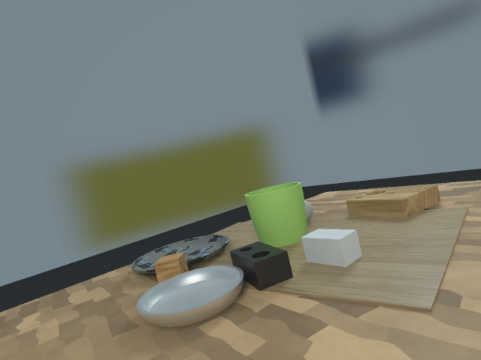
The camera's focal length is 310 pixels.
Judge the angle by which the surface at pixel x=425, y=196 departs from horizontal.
Roughly 90 degrees
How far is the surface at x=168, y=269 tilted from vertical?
Roughly 0 degrees
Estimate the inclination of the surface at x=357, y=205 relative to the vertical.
Roughly 0 degrees
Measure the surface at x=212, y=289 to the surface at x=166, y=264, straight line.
Roughly 3.5 in
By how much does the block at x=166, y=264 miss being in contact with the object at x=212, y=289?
Roughly 0.5 in
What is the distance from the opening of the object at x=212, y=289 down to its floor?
Roughly 0.5 in
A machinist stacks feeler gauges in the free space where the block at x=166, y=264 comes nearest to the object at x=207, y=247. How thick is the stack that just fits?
Roughly 0.2 in
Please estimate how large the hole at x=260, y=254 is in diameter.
Roughly 0.9 in
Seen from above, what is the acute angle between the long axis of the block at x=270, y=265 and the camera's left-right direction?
Roughly 68 degrees
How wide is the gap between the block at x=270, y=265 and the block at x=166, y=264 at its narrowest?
Roughly 2.8 in
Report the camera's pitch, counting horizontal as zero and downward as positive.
Roughly 3 degrees
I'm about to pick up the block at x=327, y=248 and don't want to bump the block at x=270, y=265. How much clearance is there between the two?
Roughly 1.4 in
